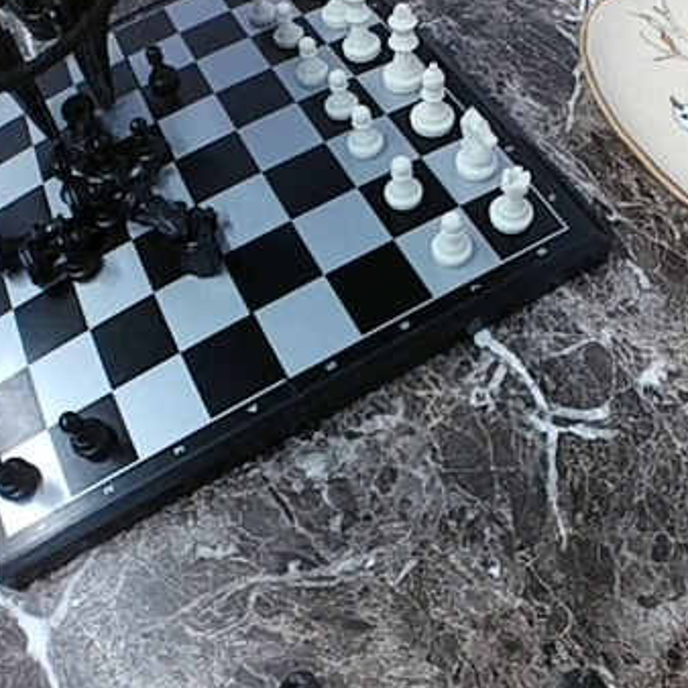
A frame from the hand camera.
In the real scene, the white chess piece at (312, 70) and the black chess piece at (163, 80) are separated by 0.078 meters, point to point.
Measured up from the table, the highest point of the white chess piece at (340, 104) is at 0.037 meters.
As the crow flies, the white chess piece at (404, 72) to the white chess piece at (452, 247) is 0.099 meters.
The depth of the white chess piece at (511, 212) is 0.278 meters.
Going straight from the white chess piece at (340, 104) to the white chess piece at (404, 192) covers 0.060 meters.
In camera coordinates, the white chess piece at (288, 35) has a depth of 0.330 meters.
